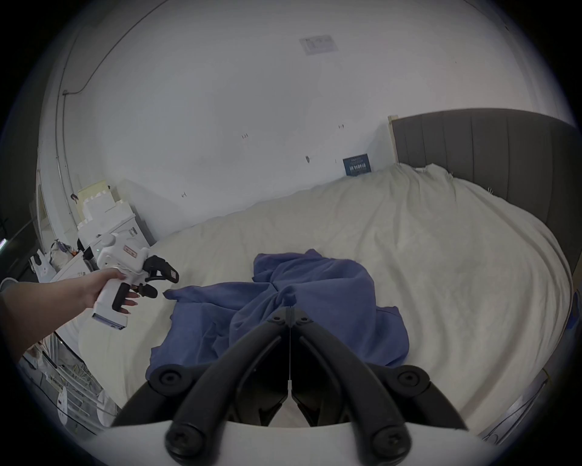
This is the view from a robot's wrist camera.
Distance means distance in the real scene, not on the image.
### Can you estimate how far pixel (204, 302) is from pixel (207, 192)?
1011 millimeters

### Pixel (219, 348): more than 100 millimeters from the lens or not? Answer yes or no.
Yes

### between pixel (167, 234) and pixel (204, 302) which is further from camera
Pixel (167, 234)

### Range to pixel (196, 150)?
1016 millimeters

### Depth-wise, how much farther is pixel (207, 192) than pixel (175, 243)?
221 millimeters

### Distance from pixel (219, 348) to pixel (329, 231)?
391 millimeters

### Estimate depth: pixel (329, 231).
478 millimeters

### Using depth, how far is pixel (196, 150) from pixel (175, 243)?
660 millimeters

